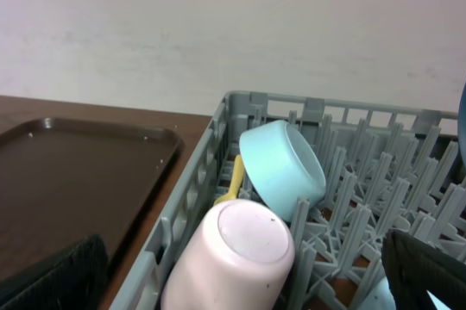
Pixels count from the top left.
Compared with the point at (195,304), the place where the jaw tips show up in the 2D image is higher.
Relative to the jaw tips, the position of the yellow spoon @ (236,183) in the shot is higher.
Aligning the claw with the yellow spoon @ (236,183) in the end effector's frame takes 0.004 meters left and 0.101 meters down.
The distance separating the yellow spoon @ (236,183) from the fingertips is 0.242 meters.
